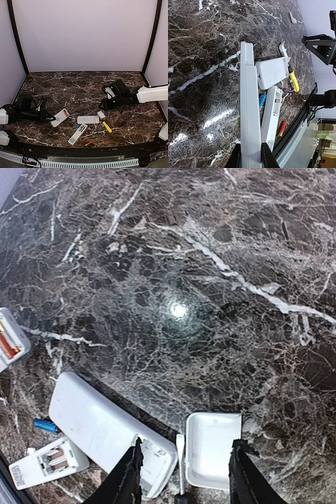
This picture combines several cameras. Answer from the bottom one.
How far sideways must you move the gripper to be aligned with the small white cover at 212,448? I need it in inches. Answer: Right 0.7 inches
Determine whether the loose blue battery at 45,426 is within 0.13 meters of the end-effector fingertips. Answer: No
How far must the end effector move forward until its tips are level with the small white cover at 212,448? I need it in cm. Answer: Around 4.3 centimeters
